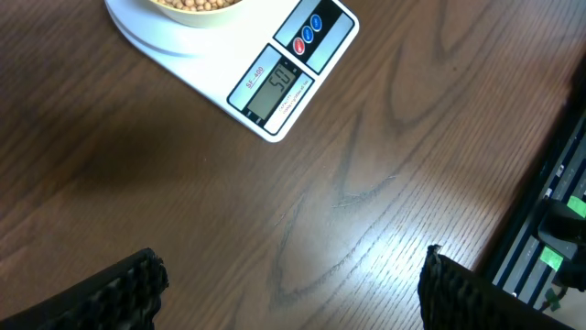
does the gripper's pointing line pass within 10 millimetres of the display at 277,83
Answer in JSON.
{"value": false}
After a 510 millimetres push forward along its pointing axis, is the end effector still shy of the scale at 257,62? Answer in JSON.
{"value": false}
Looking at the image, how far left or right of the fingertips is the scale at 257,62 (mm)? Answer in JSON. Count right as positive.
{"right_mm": -34}
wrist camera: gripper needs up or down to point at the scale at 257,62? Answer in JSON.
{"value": "up"}
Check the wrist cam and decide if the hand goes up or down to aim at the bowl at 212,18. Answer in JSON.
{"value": "up"}
